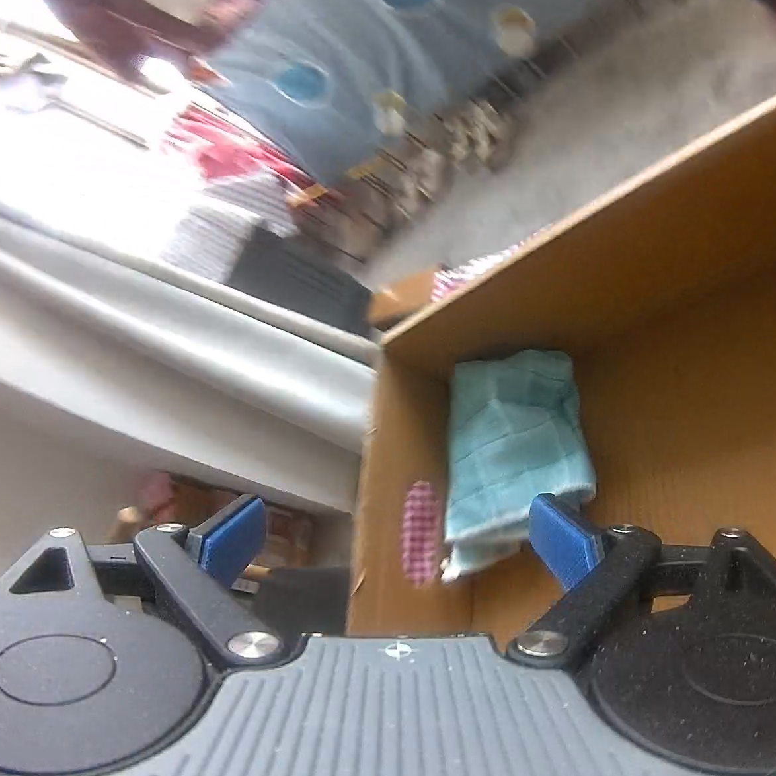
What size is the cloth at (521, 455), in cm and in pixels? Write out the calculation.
Actual size ≈ 14.1 cm
Edges: (518, 548), (525, 351)
Size in pixels = √((525 − 518)² + (548 − 351)²) = 197 px
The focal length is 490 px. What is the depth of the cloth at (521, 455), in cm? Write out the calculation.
Depth = focal length × actual size / size in pixels = 490 × 14.1 / 197 = 35.1 cm
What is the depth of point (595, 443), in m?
0.327
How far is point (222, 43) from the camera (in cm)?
94.5
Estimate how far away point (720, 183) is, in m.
0.218
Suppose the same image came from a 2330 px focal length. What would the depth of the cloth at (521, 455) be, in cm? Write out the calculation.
Depth = focal length × actual size / size in pixels = 2330 × 14.1 / 197 = 166.8 cm
